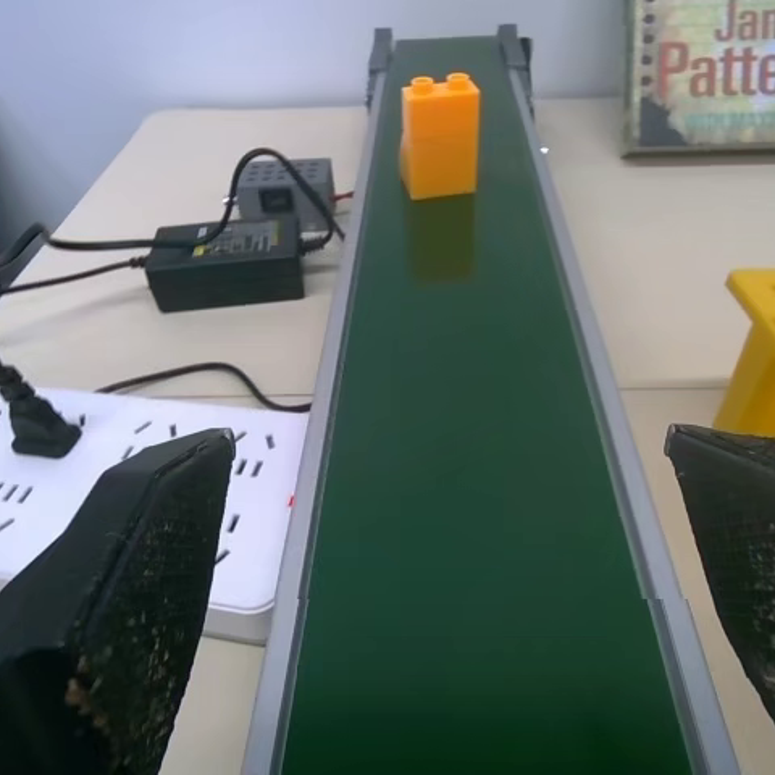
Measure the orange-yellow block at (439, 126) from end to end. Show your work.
Real size ≈ 4.9 cm
Endpoints: (439, 83), (439, 196)
Size in pixels = 196 - 83 = 113 px
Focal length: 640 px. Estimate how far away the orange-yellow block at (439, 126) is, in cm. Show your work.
Depth = focal length × real size / size in pixels = 640 × 4.9 / 113 = 27.8 cm
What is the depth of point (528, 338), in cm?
22.1
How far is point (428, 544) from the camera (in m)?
0.16
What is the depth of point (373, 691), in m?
0.13
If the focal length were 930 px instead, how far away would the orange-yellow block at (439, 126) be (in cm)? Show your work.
Depth = focal length × real size / size in pixels = 930 × 4.9 / 113 = 40.3 cm
